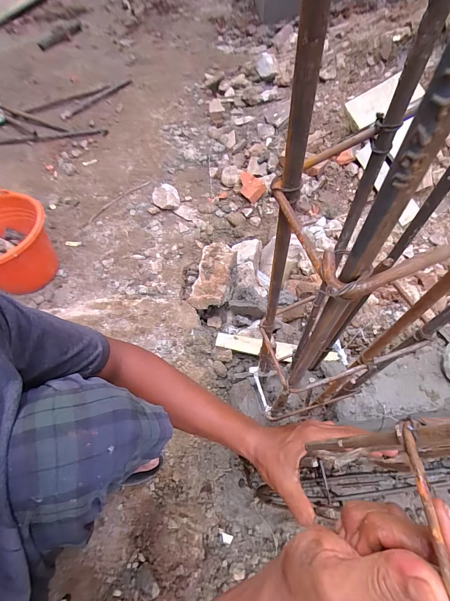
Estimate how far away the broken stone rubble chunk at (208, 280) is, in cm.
89.5
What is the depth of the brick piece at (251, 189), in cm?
111.1
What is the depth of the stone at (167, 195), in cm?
108.9
